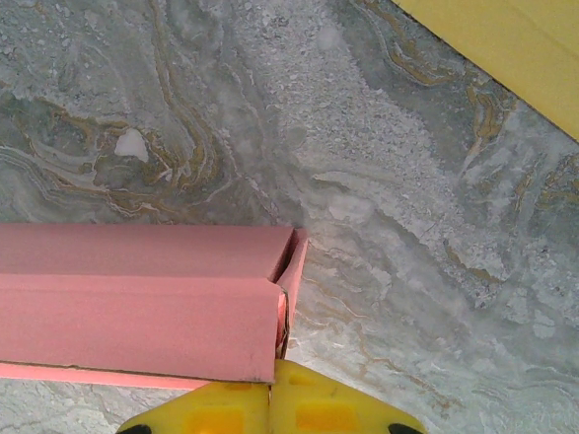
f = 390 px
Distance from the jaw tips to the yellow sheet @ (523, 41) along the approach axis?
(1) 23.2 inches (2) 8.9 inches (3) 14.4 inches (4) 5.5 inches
(4)
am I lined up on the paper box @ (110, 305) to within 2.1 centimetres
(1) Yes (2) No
(2)
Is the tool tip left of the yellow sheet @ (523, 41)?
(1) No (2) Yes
(2)
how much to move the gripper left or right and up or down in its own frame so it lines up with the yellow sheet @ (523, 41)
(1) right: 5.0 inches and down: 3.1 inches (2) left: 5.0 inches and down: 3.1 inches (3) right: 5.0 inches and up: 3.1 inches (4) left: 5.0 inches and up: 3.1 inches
(3)
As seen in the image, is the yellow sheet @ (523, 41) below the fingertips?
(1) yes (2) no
(2)
